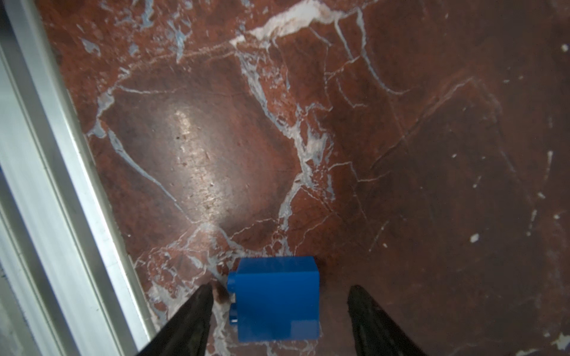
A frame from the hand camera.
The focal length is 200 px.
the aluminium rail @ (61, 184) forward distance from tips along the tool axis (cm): 2.7
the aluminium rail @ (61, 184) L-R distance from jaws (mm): 106 left
